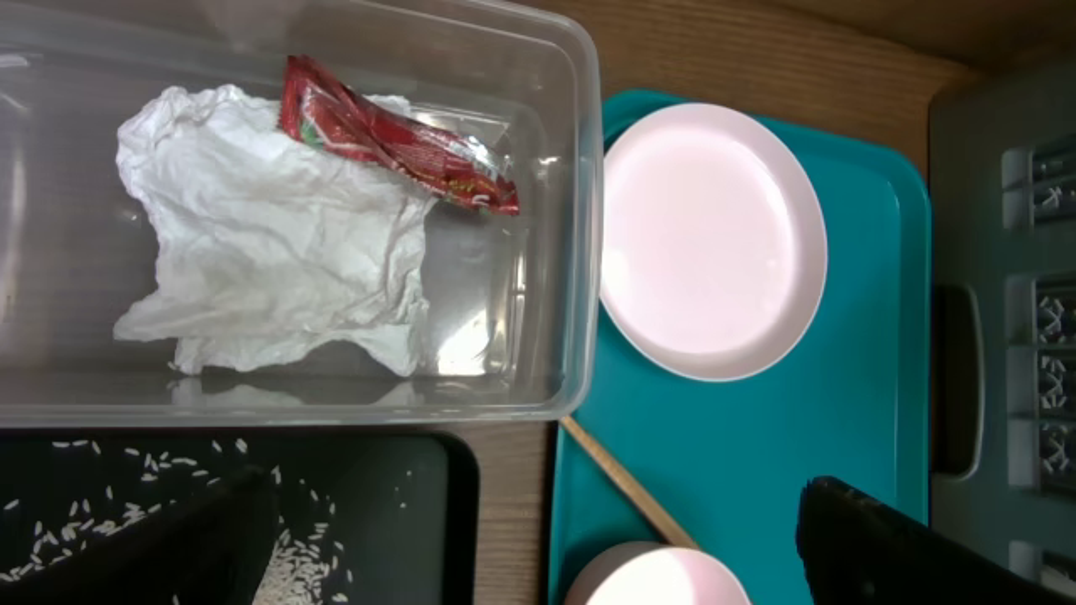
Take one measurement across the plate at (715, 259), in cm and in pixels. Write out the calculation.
Real size ≈ 18.5 cm
Opposite edges: (709, 380), (720, 108)
Size in the image = √((720 − 709)² + (380 − 108)²) = 272 px
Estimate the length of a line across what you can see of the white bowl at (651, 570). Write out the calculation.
Real size ≈ 8.9 cm
Opposite edges: (580, 573), (732, 573)
Size in the image = 732 − 580 = 152 px
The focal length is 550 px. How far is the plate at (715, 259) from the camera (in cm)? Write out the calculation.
Distance = focal length × real size ÷ size in the image = 550 × 18.5 ÷ 272 = 37.4 cm
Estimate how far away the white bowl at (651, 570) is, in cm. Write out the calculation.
Distance = focal length × real size ÷ size in the image = 550 × 8.9 ÷ 152 = 32.2 cm
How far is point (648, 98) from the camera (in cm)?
36.5
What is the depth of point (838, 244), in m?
0.421
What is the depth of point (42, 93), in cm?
27.2
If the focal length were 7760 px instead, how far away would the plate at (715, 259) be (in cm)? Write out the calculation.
Distance = focal length × real size ÷ size in the image = 7760 × 18.5 ÷ 272 = 527.8 cm
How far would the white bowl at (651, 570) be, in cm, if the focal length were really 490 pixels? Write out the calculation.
Distance = focal length × real size ÷ size in the image = 490 × 8.9 ÷ 152 = 28.7 cm
